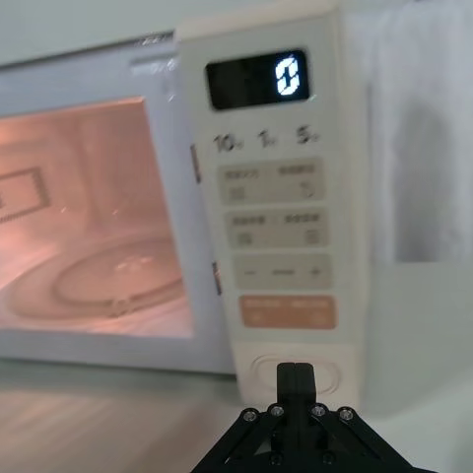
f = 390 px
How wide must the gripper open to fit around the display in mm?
approximately 23mm

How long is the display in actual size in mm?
approximately 50mm

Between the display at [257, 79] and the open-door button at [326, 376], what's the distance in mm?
approximately 178mm

